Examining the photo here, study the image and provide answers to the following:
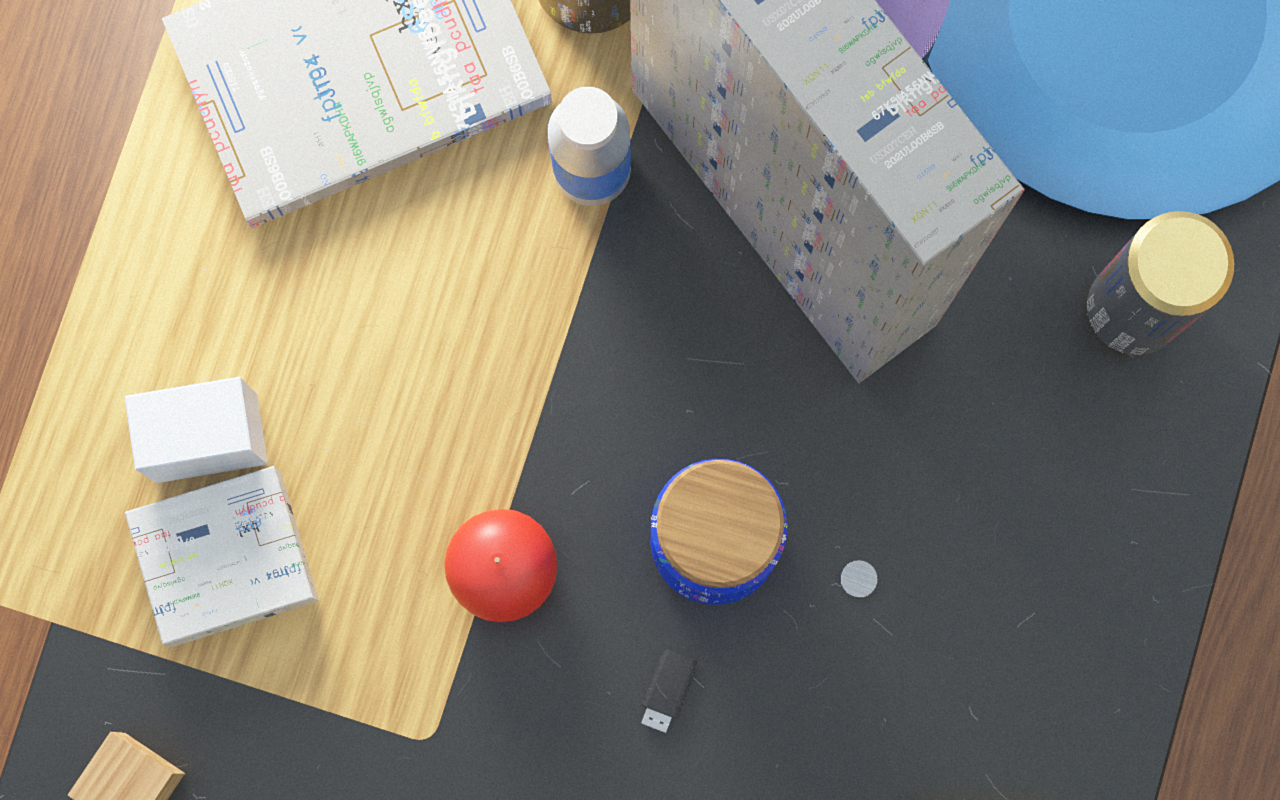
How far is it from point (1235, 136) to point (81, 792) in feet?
2.341

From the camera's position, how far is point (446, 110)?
1462 millimetres

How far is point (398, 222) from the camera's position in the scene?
147.5cm

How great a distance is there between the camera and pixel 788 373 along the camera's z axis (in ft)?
4.802

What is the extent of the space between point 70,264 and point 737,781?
37.18 inches

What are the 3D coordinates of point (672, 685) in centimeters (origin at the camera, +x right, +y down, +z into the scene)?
(1.7, 15.3, 143.2)

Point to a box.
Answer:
(221, 557)

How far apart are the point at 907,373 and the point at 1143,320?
0.147m

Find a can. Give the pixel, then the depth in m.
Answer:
(1160, 283), 1.334 m

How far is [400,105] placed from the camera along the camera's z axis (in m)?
1.463

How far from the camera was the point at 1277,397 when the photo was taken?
2.146m

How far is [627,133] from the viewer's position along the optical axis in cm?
139.5

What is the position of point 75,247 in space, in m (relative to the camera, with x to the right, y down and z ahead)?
(-0.456, -0.123, 2.164)

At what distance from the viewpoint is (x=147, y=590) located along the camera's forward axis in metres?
1.418

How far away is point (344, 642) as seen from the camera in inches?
56.81

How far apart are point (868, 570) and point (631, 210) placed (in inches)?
9.31
